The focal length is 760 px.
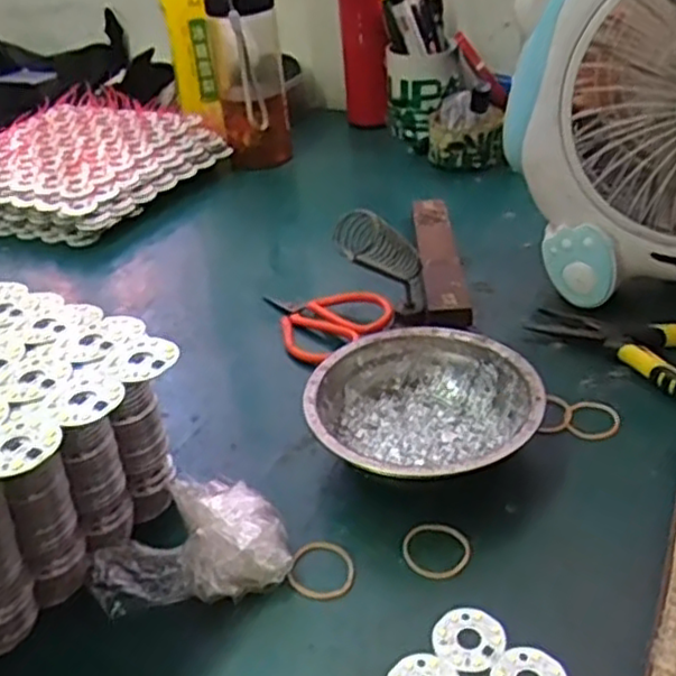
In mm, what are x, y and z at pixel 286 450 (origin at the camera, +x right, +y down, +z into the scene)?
(-30, 66, 447)

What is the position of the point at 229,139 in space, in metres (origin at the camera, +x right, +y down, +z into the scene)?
(-0.117, -0.214, 0.828)

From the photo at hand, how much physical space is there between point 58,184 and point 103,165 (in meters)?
0.051

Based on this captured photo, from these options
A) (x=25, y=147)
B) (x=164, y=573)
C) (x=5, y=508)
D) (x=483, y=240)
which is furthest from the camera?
(x=25, y=147)

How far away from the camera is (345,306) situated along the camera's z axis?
22.29 inches

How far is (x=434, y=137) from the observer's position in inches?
30.39

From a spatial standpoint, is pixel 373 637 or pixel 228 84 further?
pixel 228 84

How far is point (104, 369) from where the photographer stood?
31.6 cm

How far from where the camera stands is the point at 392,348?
1.538 feet

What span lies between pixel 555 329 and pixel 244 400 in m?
0.213

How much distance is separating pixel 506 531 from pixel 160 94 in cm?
78.8

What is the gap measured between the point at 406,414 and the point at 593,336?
14.1 cm

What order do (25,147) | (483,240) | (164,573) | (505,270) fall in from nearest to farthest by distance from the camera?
(164,573)
(505,270)
(483,240)
(25,147)

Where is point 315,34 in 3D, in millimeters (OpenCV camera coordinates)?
(-27, -369, 929)

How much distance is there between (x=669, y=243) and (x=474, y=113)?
298 millimetres

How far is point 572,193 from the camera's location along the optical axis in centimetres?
50.6

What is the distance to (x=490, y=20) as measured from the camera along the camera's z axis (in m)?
0.792

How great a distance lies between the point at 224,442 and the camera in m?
0.461

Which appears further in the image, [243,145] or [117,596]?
[243,145]

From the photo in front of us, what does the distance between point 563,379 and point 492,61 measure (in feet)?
1.568

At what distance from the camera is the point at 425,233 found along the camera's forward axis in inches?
24.38

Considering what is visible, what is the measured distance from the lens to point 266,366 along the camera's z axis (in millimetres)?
522

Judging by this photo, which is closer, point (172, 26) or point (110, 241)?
point (110, 241)
